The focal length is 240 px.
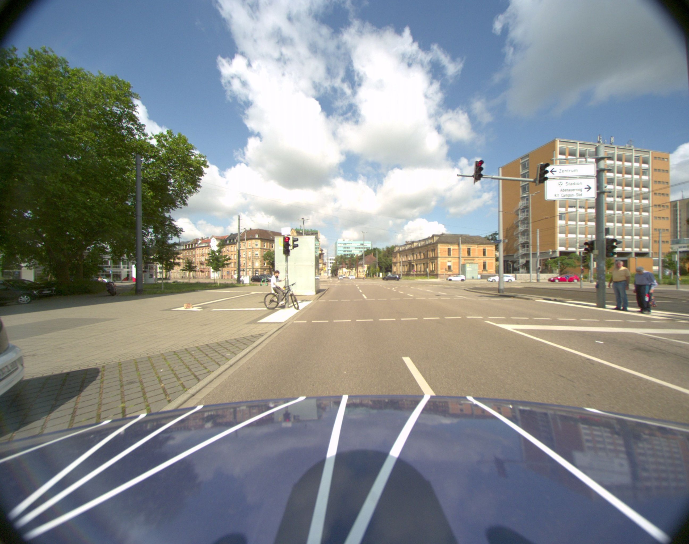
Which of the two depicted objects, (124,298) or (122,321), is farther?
(124,298)

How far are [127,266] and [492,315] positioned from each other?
8462 cm

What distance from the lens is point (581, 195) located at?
1022 centimetres

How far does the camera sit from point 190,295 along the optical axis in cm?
1778

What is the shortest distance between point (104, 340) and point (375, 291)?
1682 cm

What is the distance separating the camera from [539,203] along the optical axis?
2777 inches

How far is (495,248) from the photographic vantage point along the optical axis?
75941 millimetres

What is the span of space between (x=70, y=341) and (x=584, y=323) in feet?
49.3

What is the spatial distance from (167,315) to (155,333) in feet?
11.5

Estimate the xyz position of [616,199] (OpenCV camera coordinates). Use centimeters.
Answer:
(7883, -2197, 7050)

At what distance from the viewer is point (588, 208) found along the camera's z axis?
68332 millimetres

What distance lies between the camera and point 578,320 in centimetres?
825

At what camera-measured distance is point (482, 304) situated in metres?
12.2

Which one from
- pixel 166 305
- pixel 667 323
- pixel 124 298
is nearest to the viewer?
pixel 667 323

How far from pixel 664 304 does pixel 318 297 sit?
1892 cm

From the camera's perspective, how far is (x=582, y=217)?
6805 cm

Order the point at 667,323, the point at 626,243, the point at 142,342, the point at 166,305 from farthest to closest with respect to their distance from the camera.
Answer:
the point at 626,243
the point at 166,305
the point at 667,323
the point at 142,342

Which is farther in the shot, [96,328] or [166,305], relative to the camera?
[166,305]

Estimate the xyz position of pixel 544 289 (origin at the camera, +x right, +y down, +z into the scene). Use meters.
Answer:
(19.28, 1.48, 23.48)

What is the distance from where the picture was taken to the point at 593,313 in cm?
978

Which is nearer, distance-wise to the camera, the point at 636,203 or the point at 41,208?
the point at 41,208

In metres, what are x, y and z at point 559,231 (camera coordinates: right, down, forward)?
(58.53, -11.80, 66.11)

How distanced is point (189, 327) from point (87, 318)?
5.16 m
